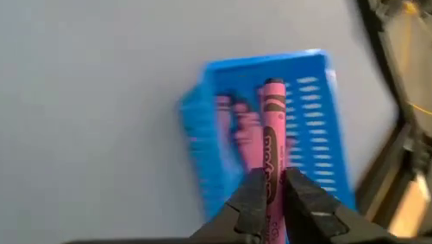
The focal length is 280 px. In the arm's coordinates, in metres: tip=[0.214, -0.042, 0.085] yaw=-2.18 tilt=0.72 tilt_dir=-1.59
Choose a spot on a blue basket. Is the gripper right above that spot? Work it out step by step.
Blue basket: pixel (315, 128)
Where the gripper would land: (216, 170)
Offset right in the picture ≈ 0.103 m
Offset up in the picture ≈ 0.025 m
Picture right, in the arm's axes = (cos(yaw), sin(yaw)) = (cos(-2.18), sin(-2.18)) = (-0.572, -0.820)
Picture up, in the arm's axes = (-sin(yaw), cos(yaw)) = (0.820, -0.572)
Move = offset right × picture right + offset up × picture up = 0.103 × (-0.572, -0.820) + 0.025 × (0.820, -0.572) = (-0.038, -0.099) m
Goal = tip + move = (0.214, -0.042) + (-0.038, -0.099) = (0.176, -0.141) m
Distance to move = √((-0.038)² + (-0.099)²) = 0.106 m
Lined up (within 0.02 m)? 0.106 ≥ 0.02, so no
